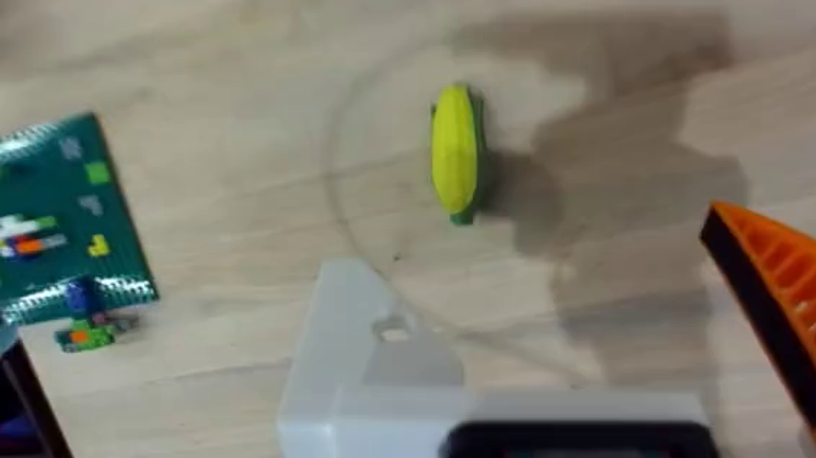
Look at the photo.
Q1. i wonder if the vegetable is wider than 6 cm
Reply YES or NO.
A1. NO.

